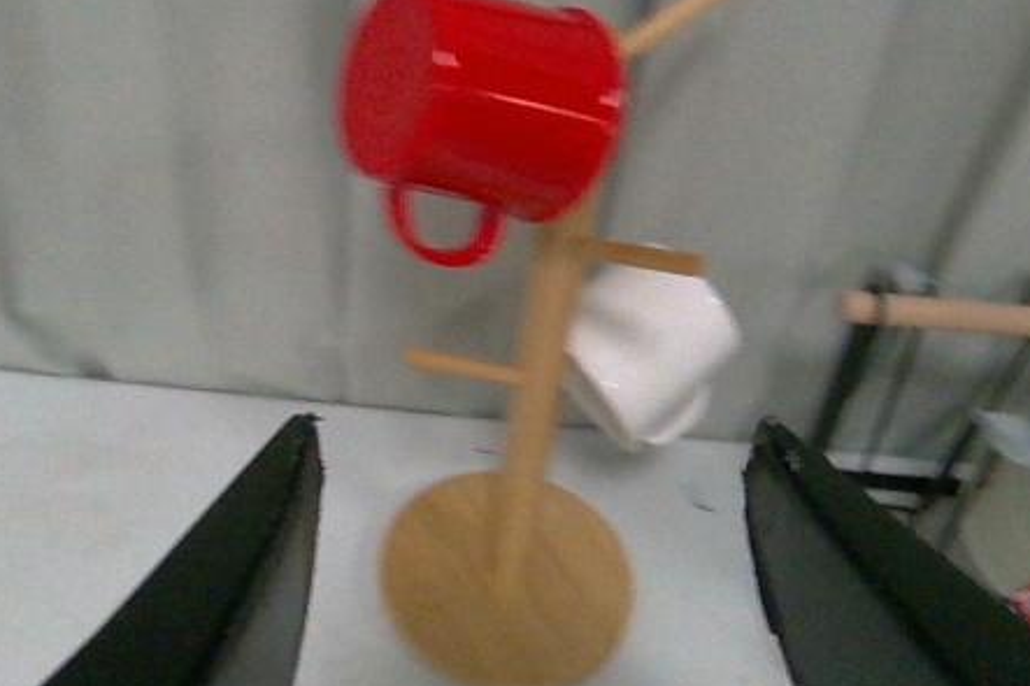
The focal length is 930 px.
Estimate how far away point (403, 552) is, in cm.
46.9
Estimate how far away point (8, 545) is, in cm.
47.7
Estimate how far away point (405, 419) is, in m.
0.57
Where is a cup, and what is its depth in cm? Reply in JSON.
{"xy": [482, 98], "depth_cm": 27.8}
